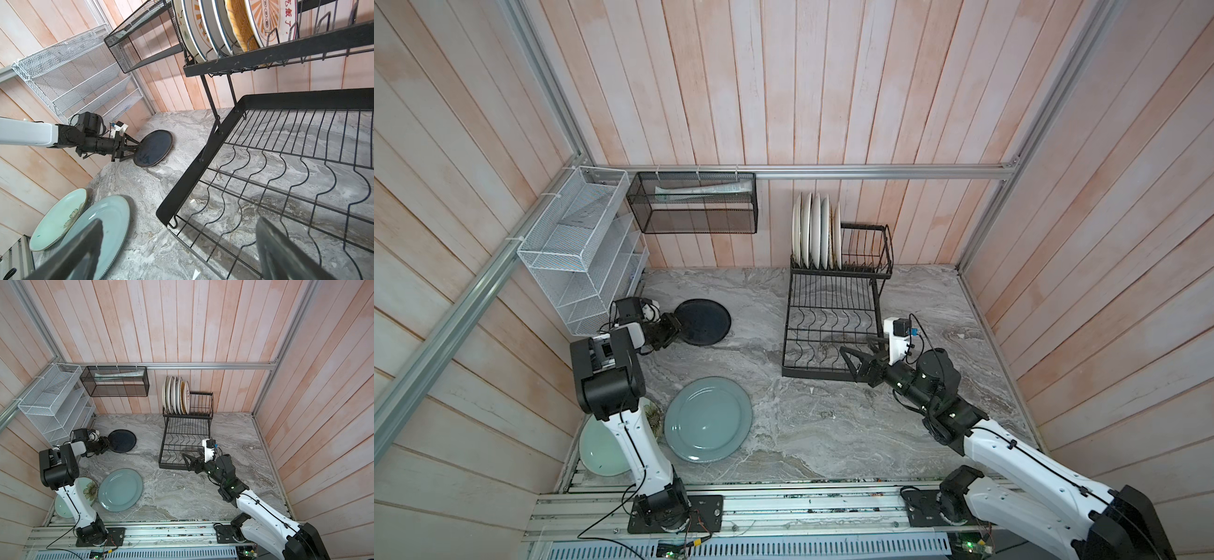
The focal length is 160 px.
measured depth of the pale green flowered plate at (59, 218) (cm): 52
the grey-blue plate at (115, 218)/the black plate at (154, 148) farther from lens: black plate
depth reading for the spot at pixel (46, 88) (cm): 54
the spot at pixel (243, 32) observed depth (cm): 22
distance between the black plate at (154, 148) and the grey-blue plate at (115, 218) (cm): 25
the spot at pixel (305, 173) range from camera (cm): 32
